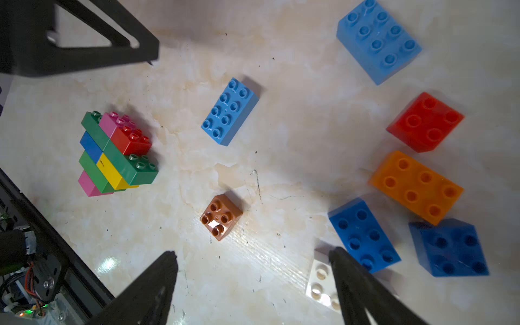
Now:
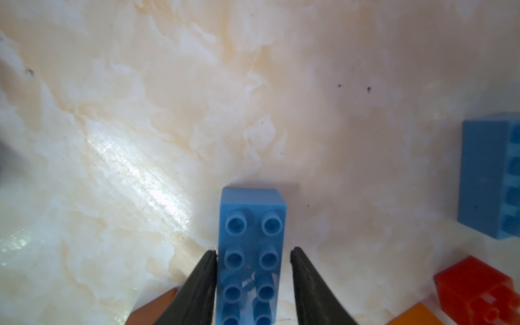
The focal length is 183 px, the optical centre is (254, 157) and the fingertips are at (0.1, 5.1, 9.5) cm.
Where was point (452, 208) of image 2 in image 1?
[367, 79]
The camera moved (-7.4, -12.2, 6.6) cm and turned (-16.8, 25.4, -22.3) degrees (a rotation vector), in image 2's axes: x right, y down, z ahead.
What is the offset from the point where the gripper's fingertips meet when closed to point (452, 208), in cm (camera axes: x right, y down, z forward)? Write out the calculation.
Same point in image 1: (367, 79)
Lens distortion: small
Corrected for the turn = (367, 79) rotated by (16.8, -25.4, 22.3) degrees = (312, 63)
Parallax in y = 63 - 208 = -145 px
Pixels from centre = 63 - 157 = -94 px
Depth = (focal length × move down - pixels from centre × move ahead) / parallax = (183 × (-12.2) - (-94) × 6.6) / (-145) = (-2232.6 - (-620.4)) / (-145) = -1612.2 / (-145) = 11.1 cm
Right of the camera ≈ 12.1 cm
Down from the camera ≈ 2.9 cm
Offset = (right, down, depth) - fingertips = (12.1, 2.9, 11.1) - (0.1, 5.1, 9.5) = (12.0, -2.2, 1.6) cm
If I closed now, would that point be between the fingertips? no
